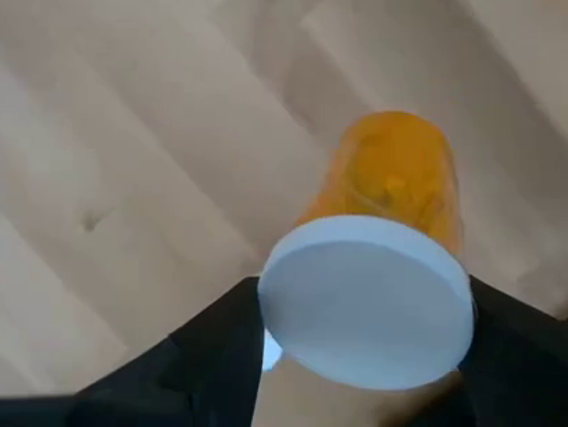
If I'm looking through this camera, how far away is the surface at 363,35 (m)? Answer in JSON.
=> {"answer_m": 0.326}
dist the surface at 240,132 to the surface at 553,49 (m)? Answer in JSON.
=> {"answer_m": 0.224}
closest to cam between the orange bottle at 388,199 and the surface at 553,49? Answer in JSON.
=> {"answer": "orange bottle at 388,199"}
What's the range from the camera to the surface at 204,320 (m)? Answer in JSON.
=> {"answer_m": 0.080}
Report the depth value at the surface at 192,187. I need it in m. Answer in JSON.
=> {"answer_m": 0.363}
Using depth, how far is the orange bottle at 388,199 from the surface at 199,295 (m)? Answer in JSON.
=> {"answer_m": 0.303}
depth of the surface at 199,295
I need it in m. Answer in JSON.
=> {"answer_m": 0.378}
